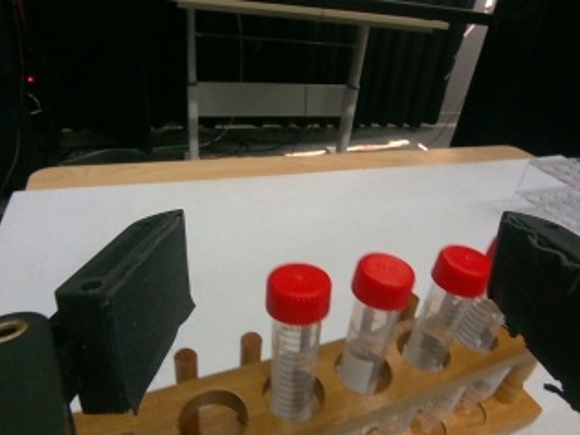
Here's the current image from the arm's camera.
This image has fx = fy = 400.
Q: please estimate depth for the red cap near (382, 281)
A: 0.133 m
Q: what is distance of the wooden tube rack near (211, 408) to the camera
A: 0.147 m
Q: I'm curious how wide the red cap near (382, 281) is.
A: 0.020 m
